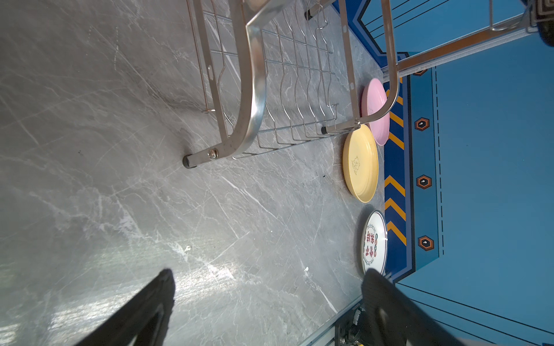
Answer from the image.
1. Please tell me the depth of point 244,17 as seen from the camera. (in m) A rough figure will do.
0.11 meters
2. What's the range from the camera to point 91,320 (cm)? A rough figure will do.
17 centimeters
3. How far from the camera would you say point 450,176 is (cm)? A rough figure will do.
64 centimeters
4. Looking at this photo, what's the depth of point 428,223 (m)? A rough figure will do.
0.67 meters
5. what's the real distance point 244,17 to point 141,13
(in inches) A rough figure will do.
7 inches
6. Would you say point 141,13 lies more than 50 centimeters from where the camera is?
no
